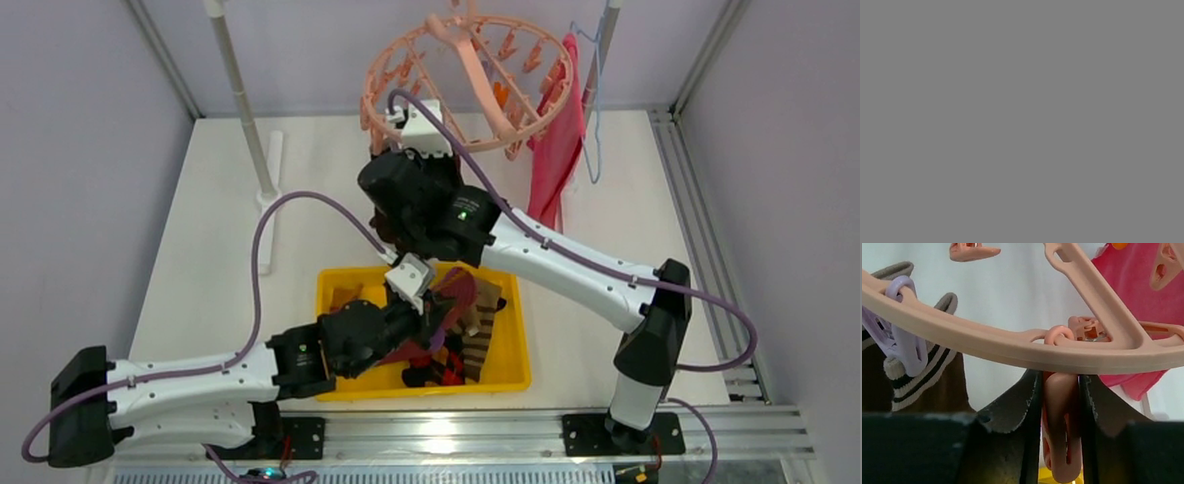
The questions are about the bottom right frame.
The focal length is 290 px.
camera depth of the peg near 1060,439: 0.114 metres
